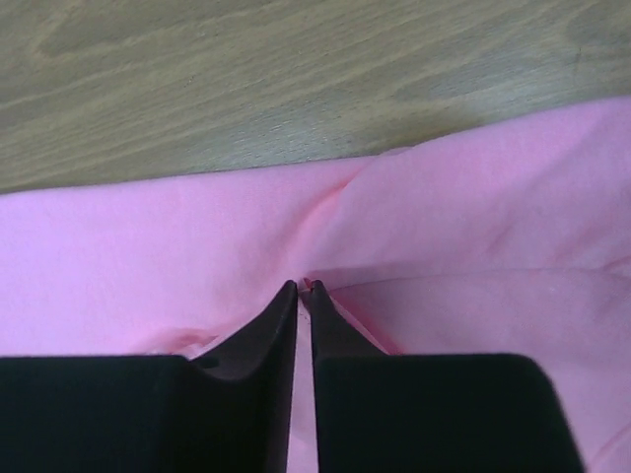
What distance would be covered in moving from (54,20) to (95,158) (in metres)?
0.065

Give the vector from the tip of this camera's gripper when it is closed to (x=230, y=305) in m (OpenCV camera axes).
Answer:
(-0.034, 0.011, 0.027)

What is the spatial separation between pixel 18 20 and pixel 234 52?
118 millimetres

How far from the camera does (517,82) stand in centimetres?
13.0

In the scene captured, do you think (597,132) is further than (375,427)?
Yes

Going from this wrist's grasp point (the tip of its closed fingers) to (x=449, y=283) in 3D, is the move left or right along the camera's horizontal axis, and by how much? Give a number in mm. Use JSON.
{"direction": "right", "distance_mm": 55}

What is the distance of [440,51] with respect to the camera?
5.32 inches

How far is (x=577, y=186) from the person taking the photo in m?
0.122

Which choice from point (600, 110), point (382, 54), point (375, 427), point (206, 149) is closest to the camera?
point (375, 427)

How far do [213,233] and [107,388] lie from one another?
0.469ft

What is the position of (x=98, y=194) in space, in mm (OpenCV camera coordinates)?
(-107, -21, 187)

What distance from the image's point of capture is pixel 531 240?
13.0cm

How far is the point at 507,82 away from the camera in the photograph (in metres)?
0.131

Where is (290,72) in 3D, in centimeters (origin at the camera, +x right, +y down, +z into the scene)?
(-1.1, -6.6, 15.2)

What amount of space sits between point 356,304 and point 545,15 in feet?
0.391

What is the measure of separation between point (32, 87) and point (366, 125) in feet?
0.561

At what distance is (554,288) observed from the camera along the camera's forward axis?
0.437ft

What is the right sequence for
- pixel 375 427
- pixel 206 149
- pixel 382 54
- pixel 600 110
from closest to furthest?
pixel 375 427 < pixel 600 110 < pixel 382 54 < pixel 206 149

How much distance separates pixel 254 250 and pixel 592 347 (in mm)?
131

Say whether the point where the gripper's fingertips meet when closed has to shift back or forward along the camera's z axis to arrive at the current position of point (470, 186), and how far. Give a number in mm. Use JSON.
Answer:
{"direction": "back", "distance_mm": 20}

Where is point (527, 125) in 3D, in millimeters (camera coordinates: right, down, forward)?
(67, -36, 123)

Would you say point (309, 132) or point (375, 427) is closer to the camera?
point (375, 427)

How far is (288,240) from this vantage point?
0.160 m

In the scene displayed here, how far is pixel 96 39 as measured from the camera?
0.575 ft

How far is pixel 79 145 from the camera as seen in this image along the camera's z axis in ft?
0.624

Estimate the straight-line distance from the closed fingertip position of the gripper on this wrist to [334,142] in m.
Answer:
0.059

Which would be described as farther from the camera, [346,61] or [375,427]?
[346,61]
